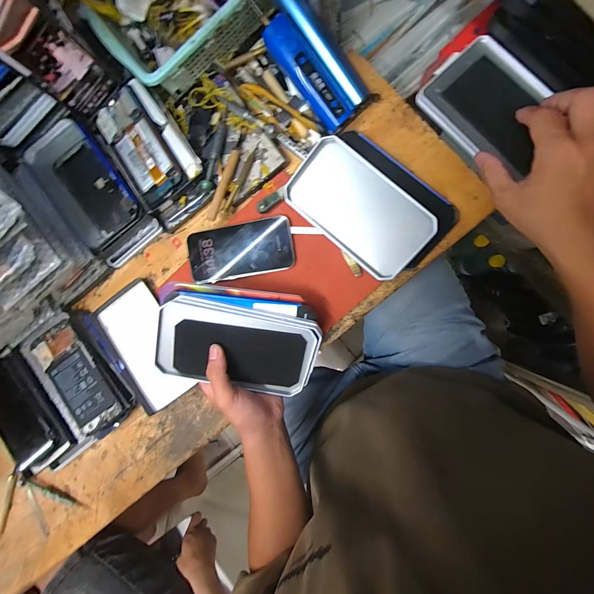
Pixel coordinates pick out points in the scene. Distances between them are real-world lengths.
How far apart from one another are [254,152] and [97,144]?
22.3cm

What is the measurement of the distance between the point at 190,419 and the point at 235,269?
0.225 meters

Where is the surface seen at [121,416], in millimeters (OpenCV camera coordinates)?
(-250, 171, 417)

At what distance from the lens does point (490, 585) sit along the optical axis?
17.5 centimetres

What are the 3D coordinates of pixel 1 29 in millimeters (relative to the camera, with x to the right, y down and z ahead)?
(-302, -273, 299)

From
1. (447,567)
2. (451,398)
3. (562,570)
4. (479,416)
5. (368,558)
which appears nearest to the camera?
(562,570)

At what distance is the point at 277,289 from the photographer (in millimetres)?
393

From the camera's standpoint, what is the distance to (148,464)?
428 millimetres

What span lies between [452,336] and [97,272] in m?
0.554

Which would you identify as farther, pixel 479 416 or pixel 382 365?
pixel 382 365

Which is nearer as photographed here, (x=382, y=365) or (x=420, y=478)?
(x=420, y=478)

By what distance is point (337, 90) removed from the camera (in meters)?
0.349

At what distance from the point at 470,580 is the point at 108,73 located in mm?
623

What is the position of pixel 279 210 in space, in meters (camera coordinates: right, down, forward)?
(-0.025, -0.119, 0.402)

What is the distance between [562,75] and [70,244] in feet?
2.077

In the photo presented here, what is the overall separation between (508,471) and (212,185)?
441 millimetres

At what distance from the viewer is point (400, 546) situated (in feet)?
0.735

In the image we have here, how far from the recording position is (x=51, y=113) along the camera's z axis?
0.399 meters

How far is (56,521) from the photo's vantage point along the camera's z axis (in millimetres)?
444

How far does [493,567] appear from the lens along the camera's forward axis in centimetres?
18.1

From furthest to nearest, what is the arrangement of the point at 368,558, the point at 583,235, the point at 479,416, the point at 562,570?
the point at 479,416, the point at 583,235, the point at 368,558, the point at 562,570

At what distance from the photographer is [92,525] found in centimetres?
43.8

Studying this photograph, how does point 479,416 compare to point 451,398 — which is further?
point 451,398
